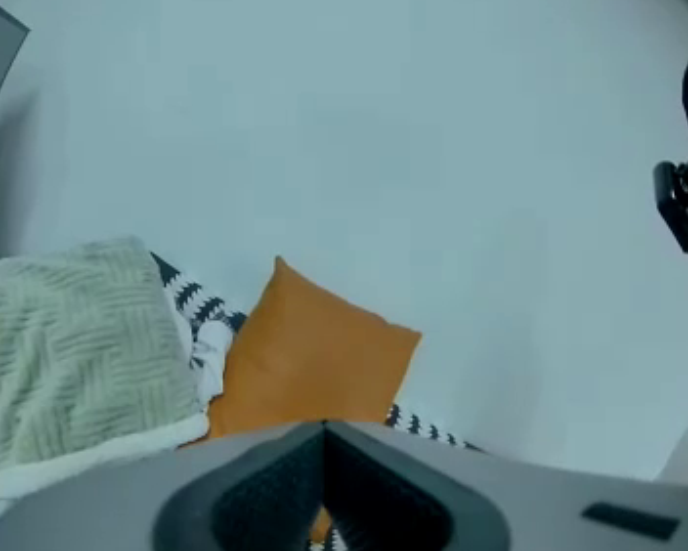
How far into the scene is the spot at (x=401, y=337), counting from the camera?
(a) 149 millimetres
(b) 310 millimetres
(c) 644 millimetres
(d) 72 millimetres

c

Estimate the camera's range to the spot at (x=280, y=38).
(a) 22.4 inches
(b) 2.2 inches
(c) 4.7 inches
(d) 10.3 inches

a

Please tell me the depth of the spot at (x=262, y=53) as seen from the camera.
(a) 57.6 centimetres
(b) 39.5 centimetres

a

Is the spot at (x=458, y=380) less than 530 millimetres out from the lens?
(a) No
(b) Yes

a

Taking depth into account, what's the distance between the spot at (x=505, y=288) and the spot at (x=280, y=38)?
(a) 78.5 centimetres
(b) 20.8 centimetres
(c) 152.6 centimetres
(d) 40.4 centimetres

a

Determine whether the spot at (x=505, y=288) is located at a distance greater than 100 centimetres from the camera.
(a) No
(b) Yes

a

